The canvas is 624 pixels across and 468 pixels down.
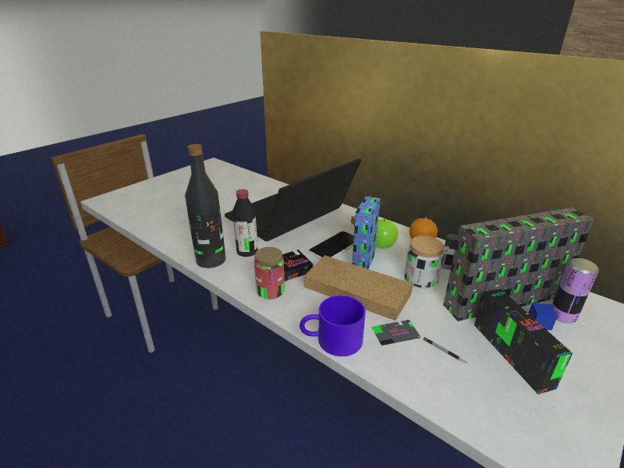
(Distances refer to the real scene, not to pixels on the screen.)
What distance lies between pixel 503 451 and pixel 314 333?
14.23 inches

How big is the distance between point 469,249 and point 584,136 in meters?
0.61

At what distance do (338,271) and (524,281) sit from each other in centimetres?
39.8

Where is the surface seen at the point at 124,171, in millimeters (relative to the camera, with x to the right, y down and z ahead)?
(-878, -294, 1928)

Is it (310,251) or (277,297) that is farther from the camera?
(310,251)

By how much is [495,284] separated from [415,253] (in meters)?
0.18

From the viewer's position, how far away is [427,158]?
4.693 ft

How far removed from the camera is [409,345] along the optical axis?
80.4 cm

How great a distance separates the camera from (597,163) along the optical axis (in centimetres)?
111.4

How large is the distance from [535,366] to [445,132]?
33.84 inches

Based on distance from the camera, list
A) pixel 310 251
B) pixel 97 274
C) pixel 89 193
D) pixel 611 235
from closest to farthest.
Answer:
pixel 310 251 → pixel 611 235 → pixel 89 193 → pixel 97 274

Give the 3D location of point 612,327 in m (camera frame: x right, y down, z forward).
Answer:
(0.621, 0.194, 0.850)

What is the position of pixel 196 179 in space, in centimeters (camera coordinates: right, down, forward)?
(-26.1, -12.4, 92.6)

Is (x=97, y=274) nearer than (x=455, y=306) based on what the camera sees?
No

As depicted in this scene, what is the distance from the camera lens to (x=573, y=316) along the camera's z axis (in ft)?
2.78

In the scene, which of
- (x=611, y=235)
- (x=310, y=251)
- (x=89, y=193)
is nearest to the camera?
(x=310, y=251)

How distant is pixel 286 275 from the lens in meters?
0.97

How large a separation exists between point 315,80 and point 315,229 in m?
0.72

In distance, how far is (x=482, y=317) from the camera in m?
0.82

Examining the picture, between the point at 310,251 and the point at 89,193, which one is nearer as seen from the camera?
the point at 310,251

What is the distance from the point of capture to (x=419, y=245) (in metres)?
0.93

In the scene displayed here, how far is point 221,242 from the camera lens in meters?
1.02

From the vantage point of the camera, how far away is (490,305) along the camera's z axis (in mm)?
795
